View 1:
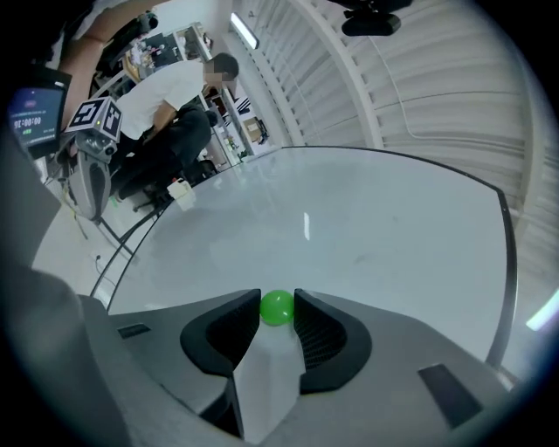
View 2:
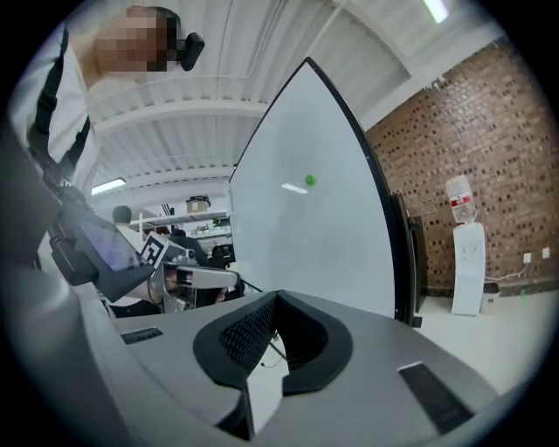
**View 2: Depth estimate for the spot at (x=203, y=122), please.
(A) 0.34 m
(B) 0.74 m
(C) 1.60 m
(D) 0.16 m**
(C) 1.60 m

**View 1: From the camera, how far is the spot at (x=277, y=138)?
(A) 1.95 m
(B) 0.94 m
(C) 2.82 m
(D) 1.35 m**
(C) 2.82 m

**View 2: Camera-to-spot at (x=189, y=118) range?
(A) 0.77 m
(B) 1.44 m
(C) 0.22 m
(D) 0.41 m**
(B) 1.44 m

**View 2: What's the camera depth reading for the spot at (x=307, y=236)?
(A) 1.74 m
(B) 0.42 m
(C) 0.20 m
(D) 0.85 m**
(B) 0.42 m

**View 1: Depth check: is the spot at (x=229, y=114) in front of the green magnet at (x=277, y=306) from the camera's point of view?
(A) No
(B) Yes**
(A) No

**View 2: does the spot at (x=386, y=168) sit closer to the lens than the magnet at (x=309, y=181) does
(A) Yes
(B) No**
(B) No

